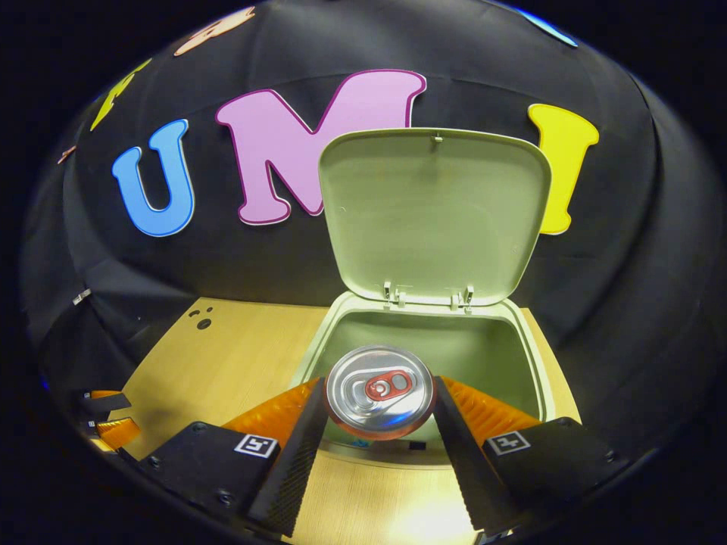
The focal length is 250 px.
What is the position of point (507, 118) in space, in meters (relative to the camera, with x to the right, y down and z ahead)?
(0.212, -0.272, 0.245)

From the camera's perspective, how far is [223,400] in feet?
1.298

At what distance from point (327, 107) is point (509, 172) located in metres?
0.284

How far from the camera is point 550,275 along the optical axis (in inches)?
17.67

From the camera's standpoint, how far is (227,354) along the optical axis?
522mm

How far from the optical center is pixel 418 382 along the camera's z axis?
0.119 meters

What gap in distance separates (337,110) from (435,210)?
0.252m

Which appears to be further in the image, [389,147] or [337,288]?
[337,288]

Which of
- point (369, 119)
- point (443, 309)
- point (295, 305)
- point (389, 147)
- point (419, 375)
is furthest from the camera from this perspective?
point (295, 305)

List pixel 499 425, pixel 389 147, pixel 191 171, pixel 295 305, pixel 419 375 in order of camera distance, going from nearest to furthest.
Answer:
pixel 499 425, pixel 419 375, pixel 389 147, pixel 191 171, pixel 295 305

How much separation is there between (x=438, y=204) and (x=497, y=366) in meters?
0.209

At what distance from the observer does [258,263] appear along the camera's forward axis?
1.741 ft

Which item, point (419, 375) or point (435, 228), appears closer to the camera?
point (419, 375)

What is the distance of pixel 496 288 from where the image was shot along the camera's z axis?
0.221 m

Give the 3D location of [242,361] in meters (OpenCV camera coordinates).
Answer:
(-0.299, 0.242, 0.502)

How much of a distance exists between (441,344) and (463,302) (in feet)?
0.344

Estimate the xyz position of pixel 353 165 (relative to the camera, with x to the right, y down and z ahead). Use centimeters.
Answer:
(-0.9, -9.7, 17.6)

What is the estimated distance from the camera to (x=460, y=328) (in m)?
0.275

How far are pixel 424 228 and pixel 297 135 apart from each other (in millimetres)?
275

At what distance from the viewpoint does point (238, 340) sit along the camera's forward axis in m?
0.569

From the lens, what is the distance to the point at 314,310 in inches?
25.96

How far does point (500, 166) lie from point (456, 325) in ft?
0.673

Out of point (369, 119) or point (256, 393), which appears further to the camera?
point (256, 393)
